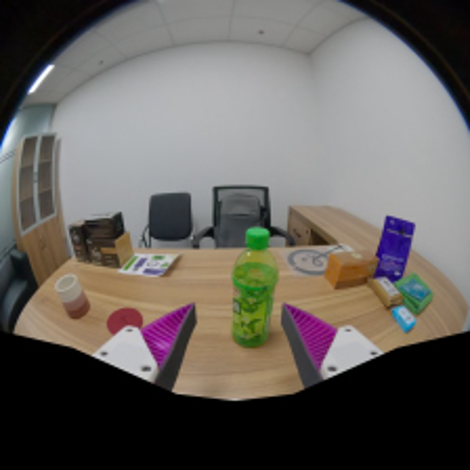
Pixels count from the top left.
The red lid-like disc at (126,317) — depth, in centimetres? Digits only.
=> 30.2
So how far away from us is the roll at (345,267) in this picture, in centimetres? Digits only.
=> 38.0
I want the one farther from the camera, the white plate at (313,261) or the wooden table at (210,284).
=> white plate
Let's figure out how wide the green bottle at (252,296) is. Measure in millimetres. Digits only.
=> 53
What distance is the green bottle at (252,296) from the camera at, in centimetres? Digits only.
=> 22.2
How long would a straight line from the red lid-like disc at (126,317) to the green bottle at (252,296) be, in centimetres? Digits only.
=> 27.9
